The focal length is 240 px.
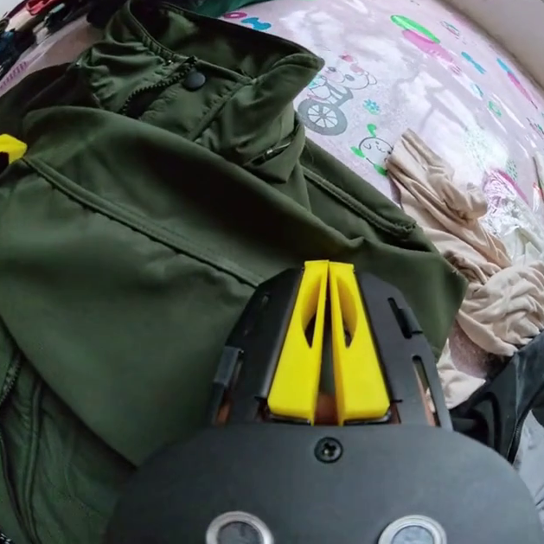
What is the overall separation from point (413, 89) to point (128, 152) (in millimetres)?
459

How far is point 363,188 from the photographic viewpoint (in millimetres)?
222

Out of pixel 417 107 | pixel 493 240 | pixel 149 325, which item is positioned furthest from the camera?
pixel 417 107

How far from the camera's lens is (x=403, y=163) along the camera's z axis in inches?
9.72

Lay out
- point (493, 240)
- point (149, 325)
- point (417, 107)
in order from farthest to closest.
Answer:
1. point (417, 107)
2. point (493, 240)
3. point (149, 325)

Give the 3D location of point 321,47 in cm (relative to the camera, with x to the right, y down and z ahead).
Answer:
(6.4, -39.1, 30.4)

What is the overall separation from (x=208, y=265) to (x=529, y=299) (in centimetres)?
38.1

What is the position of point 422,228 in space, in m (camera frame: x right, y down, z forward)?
(0.168, -0.048, 0.233)

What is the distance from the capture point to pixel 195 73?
0.21 m

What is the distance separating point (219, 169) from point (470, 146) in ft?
1.44

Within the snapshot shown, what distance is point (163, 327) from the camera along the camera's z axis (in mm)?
155

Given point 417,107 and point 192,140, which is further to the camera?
point 417,107

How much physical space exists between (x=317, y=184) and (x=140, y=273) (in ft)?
0.57

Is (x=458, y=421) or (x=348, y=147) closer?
(x=458, y=421)

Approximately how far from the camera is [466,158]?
11.34 inches

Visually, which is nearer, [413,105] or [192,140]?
[192,140]

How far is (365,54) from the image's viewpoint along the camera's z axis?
316mm

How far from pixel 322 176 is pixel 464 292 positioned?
0.19 metres

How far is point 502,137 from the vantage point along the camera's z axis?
0.33 m

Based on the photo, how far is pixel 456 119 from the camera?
0.31 m

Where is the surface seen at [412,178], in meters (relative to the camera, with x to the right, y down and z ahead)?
(0.169, -0.116, 0.249)

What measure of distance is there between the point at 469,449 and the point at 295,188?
21.2cm

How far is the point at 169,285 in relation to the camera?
6.30 inches
